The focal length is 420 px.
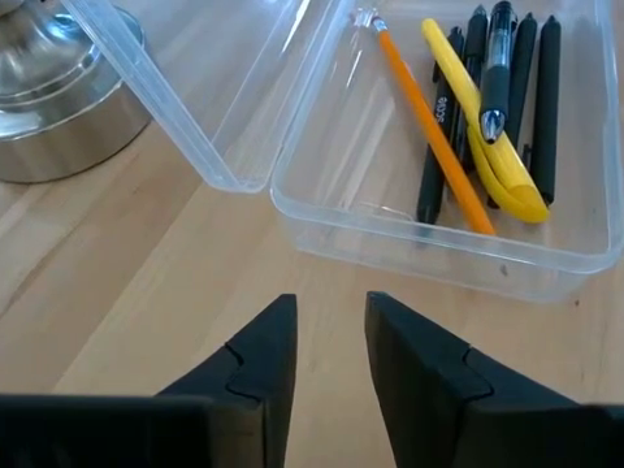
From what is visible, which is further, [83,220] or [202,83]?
[202,83]

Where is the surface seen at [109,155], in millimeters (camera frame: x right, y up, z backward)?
(-113, 44, -226)

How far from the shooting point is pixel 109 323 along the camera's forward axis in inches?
6.74

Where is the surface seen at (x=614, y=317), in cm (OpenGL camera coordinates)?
(11.3, -3.1, -16.5)

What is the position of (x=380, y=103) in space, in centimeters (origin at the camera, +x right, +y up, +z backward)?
(3.7, 7.2, -23.7)

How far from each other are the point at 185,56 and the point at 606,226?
0.255 m

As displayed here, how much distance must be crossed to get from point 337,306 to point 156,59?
8.37 inches

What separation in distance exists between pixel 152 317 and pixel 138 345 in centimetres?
1.2

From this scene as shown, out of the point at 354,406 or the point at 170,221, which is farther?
the point at 170,221

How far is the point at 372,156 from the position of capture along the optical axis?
216mm

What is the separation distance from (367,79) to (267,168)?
3.38 inches

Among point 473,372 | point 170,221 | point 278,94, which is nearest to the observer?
point 473,372

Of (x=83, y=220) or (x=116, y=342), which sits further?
(x=83, y=220)

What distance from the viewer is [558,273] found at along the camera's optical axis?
161 millimetres

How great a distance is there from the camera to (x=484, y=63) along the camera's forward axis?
0.761ft

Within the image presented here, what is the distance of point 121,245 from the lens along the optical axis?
0.193 metres

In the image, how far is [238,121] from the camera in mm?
237

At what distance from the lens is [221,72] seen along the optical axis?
10.36 inches

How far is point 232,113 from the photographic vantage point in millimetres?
240

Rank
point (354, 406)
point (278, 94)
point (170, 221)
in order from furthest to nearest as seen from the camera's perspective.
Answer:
point (278, 94) → point (170, 221) → point (354, 406)

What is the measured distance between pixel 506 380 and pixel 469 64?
0.210 m

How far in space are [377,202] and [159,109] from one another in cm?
10.6

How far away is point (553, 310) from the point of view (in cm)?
16.8
